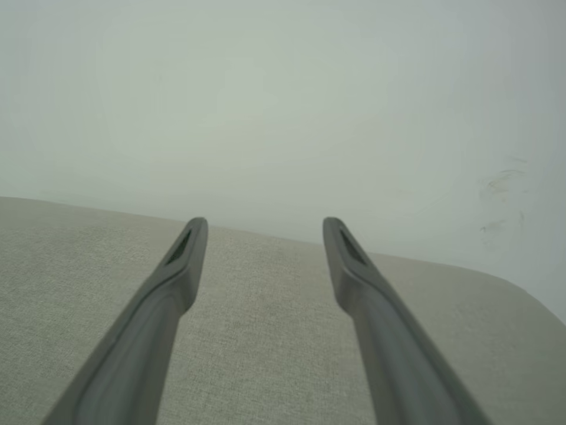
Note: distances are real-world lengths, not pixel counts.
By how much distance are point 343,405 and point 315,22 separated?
1.949 feet

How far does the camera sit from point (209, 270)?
372 millimetres

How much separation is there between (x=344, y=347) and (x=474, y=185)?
1.621 ft

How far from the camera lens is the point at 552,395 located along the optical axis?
0.902 ft

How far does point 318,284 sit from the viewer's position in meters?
0.379

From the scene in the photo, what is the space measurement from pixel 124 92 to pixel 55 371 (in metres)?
0.589

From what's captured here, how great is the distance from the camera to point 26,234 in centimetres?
39.7

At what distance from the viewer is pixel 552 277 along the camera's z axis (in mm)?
654

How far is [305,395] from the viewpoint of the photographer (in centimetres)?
23.7

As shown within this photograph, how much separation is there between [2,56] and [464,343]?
1064 mm

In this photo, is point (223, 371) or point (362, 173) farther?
point (362, 173)

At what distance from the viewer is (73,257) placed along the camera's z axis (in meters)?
0.360

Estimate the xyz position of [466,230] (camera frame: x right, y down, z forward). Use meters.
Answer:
(0.393, 0.038, 0.638)

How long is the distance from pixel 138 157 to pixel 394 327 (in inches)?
28.41

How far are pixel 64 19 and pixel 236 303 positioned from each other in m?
0.724

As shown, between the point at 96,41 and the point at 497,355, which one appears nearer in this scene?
the point at 497,355

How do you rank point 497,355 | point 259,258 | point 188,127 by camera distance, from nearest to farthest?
1. point 497,355
2. point 259,258
3. point 188,127

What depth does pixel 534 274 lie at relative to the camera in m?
0.656

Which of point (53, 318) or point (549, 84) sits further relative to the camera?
point (549, 84)

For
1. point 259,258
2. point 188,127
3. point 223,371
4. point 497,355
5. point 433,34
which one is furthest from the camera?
point 188,127

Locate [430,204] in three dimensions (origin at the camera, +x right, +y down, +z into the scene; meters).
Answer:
(0.310, -0.017, 0.628)

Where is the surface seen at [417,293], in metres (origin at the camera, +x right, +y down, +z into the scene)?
(0.180, 0.108, 0.397)

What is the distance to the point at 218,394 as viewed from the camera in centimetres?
22.5
